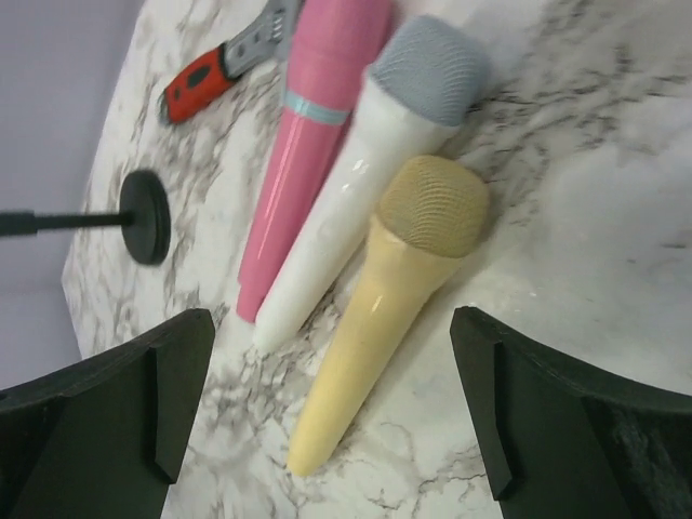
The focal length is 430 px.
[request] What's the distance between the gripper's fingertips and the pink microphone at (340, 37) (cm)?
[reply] 13.8 centimetres, roughly.
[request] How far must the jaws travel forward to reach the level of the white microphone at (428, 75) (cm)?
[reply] Around 8.3 centimetres forward.
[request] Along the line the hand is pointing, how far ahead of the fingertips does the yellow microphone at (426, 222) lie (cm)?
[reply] Approx. 4.2 centimetres.
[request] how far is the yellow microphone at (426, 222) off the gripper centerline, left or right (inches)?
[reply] Something like 1.5 inches right.
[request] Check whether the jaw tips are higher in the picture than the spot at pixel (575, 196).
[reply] No.
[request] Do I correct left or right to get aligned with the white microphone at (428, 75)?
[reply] right
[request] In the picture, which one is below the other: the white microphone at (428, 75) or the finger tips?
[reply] The finger tips appear below the white microphone at (428, 75) in the picture.
